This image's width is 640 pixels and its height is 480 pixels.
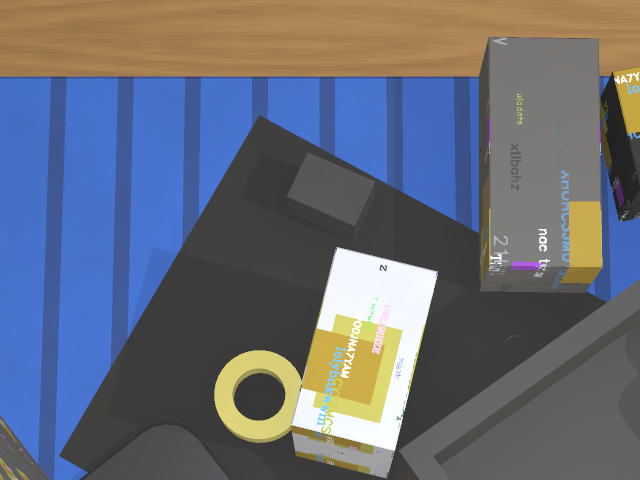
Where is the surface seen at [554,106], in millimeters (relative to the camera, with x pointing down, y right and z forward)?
(-79, 139, 1138)

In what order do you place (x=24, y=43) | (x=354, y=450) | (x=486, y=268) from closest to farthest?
(x=354, y=450) < (x=486, y=268) < (x=24, y=43)

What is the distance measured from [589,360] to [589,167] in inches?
5.03

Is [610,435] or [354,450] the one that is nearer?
[354,450]

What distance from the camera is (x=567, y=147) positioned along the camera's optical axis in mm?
1133

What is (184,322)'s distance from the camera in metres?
1.191

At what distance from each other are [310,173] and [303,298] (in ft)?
0.266

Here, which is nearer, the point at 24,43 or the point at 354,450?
the point at 354,450

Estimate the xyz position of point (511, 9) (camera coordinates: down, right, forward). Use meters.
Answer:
(-0.256, 0.213, 2.135)

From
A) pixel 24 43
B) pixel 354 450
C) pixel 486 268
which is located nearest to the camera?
pixel 354 450

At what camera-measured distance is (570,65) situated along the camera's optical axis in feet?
3.752

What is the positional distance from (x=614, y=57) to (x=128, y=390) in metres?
1.080

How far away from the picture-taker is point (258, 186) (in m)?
1.210

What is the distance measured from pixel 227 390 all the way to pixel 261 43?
1.014m

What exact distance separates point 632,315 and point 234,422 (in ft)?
0.820

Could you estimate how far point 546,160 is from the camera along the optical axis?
113.1 centimetres

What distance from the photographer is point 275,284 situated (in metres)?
1.196

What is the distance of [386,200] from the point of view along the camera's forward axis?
120.8cm

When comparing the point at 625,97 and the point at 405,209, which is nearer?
the point at 625,97

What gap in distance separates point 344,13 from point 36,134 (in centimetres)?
95.8

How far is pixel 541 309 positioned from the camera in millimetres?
1192

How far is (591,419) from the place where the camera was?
117.4 centimetres

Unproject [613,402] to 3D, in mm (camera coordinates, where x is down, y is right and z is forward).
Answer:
(99, 180, 1176)
